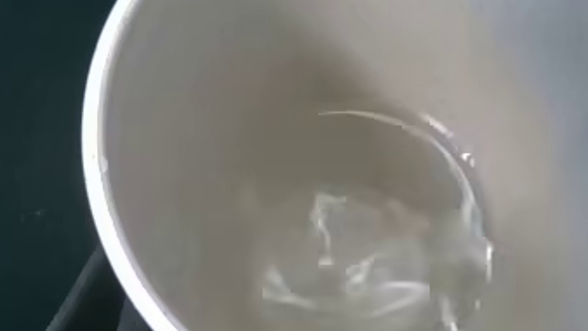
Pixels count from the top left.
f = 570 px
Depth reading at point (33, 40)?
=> 21 centimetres.
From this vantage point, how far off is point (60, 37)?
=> 21 centimetres.
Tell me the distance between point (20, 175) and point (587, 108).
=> 17 centimetres.
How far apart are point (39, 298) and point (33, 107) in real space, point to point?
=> 7 centimetres.
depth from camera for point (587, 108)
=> 9 centimetres.
